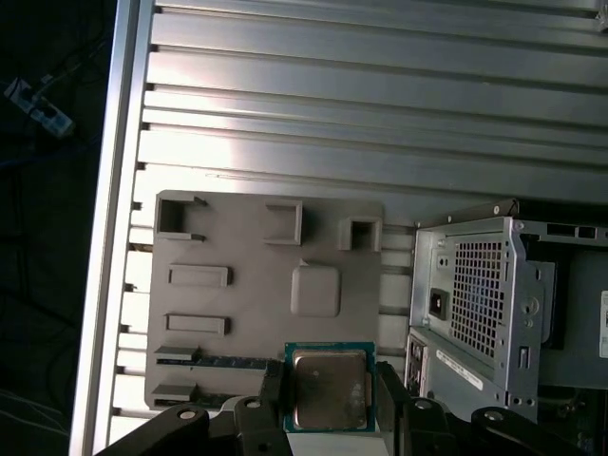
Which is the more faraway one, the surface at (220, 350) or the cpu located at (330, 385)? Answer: The surface at (220, 350).
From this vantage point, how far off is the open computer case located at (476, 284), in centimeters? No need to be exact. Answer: Around 26 centimeters.
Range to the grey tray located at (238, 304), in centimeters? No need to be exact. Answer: Around 36 centimeters.
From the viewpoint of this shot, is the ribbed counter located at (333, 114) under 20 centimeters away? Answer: No.
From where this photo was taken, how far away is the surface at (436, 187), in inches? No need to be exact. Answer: Around 15 inches.
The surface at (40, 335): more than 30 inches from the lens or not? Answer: Yes.
